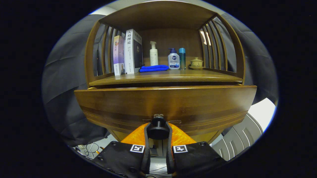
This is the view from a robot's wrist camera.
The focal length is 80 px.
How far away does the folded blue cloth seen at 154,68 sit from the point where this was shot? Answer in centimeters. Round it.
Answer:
Roughly 36 cm.
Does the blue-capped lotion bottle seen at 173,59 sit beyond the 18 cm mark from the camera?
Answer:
Yes
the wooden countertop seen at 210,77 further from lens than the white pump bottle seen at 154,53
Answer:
No
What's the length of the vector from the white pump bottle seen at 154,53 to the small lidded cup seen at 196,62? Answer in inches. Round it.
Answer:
9 in or so.
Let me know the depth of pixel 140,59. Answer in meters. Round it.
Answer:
It's 0.42 m away.
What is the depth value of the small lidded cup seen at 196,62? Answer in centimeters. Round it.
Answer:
It's 39 cm away.
